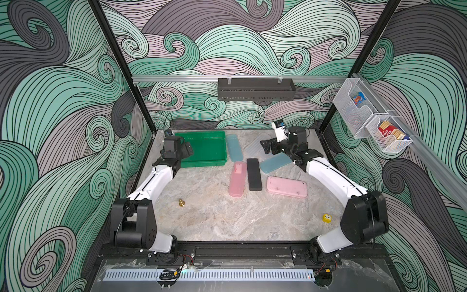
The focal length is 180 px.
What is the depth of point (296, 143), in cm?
66.4
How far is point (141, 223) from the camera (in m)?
0.43
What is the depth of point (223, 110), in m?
1.16
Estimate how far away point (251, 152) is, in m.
1.09
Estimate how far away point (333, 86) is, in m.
1.02
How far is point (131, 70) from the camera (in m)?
0.95
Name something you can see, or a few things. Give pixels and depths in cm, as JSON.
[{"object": "blue red item in bin", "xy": [357, 99], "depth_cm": 85.7}]
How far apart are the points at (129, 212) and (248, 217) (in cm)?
55.5
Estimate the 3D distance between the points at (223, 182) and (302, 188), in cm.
41.6
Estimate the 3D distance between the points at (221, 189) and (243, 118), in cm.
51.7
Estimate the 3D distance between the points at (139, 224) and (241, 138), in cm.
84.6
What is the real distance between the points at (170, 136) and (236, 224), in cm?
50.8
